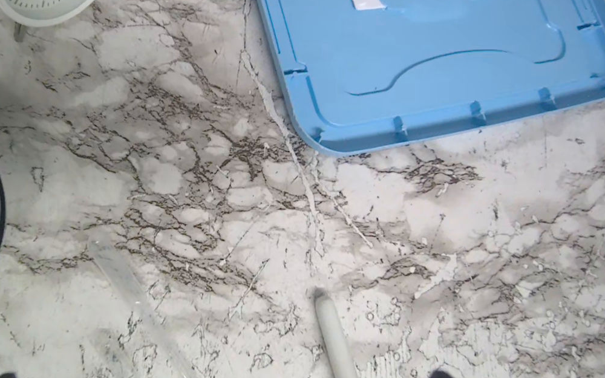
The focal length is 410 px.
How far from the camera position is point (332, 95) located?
0.326 metres

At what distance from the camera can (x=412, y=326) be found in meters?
0.320

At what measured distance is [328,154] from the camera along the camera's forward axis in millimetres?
306

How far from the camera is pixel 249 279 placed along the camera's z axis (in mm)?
281

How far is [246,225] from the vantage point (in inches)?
11.29

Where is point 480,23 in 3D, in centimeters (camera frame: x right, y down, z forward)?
(15.2, -13.9, 39.5)

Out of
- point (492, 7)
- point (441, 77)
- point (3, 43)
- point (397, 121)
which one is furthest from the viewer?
point (492, 7)

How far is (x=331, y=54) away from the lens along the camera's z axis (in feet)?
1.092

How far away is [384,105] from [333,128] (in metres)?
0.048

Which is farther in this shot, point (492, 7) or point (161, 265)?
point (492, 7)

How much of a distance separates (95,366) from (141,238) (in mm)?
77

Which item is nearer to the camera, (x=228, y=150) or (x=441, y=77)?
(x=228, y=150)

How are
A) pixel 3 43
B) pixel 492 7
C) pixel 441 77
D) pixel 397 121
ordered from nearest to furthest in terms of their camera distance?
pixel 3 43
pixel 397 121
pixel 441 77
pixel 492 7

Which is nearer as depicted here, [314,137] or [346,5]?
[314,137]

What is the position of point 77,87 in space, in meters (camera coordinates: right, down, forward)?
(-0.159, -0.066, 0.258)

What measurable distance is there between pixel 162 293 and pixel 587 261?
1.128 feet

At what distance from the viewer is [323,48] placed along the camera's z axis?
33.1 cm

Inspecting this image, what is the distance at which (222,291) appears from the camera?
272mm

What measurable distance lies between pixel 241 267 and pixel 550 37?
352 mm

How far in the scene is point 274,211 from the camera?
0.296 meters

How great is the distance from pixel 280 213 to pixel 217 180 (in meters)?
0.051

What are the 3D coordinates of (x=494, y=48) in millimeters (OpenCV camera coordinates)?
(163, -117, 394)

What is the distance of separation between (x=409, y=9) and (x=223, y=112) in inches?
7.40
